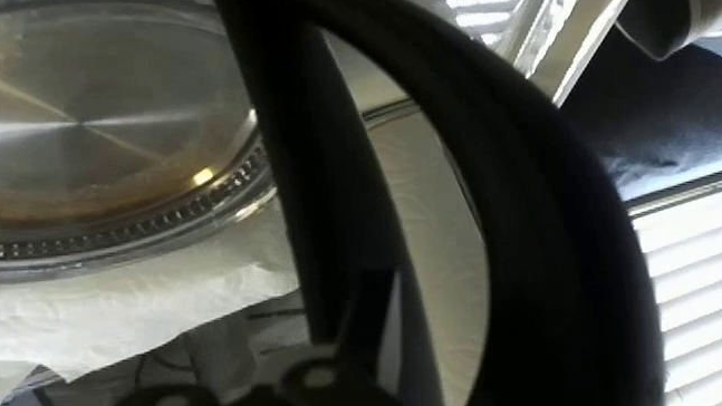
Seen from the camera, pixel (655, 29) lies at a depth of 0.659 m.
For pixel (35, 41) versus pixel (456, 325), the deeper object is pixel (456, 325).
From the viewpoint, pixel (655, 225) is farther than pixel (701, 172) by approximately 0.214 m.
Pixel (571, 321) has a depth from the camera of 0.139 m.
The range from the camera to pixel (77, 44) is 0.226 m.
